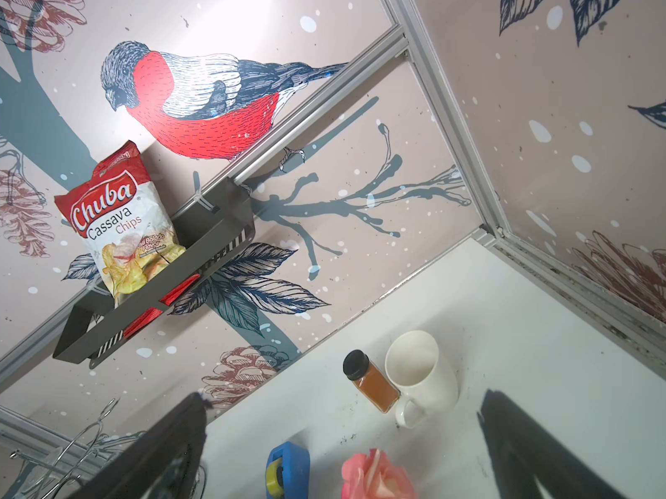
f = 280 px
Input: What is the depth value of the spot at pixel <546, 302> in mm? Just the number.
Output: 428
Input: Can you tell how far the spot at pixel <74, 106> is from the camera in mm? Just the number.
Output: 506
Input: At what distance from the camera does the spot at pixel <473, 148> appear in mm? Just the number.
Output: 548
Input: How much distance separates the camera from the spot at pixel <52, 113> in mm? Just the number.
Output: 509
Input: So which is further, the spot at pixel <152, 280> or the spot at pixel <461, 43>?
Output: spot at pixel <152, 280>
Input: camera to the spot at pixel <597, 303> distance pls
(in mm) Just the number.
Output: 416
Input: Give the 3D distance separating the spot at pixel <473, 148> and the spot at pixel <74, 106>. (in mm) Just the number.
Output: 734
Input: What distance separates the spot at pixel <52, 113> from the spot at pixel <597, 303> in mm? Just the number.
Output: 953
